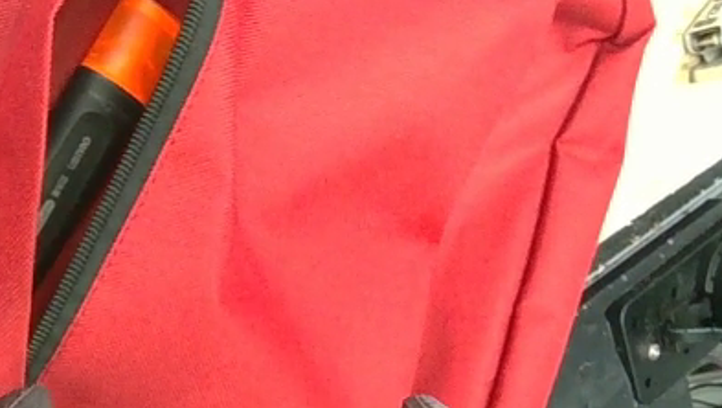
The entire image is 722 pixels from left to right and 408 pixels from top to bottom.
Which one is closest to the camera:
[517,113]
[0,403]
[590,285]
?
[0,403]

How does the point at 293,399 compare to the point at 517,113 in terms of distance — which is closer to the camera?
the point at 293,399

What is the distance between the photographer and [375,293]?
301 mm

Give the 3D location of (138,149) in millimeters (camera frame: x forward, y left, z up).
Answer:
(214, 61, 15)

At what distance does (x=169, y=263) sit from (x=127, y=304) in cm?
1.7

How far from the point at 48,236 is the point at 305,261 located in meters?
0.087

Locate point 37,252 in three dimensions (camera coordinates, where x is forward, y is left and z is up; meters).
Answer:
(0.239, 0.102, -0.015)

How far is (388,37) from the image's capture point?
11.36 inches

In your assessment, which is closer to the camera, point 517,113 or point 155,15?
point 155,15

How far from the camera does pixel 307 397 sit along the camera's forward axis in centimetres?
26.8

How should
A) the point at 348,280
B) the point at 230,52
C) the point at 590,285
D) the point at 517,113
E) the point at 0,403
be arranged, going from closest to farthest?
the point at 0,403, the point at 230,52, the point at 348,280, the point at 517,113, the point at 590,285

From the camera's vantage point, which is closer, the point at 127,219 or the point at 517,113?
the point at 127,219

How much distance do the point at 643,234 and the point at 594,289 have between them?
55 mm

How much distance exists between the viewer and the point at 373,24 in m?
0.284

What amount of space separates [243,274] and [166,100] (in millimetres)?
63

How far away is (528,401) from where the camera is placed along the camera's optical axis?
1.054 ft

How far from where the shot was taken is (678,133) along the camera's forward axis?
1.705 ft

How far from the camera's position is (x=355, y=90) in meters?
0.283

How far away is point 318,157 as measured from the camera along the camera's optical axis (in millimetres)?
277

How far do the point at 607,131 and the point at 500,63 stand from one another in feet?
0.237

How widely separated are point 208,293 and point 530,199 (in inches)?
6.30

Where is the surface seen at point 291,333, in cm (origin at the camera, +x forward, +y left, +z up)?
(26.7, 2.4, -4.4)

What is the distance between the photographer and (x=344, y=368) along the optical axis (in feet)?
0.943
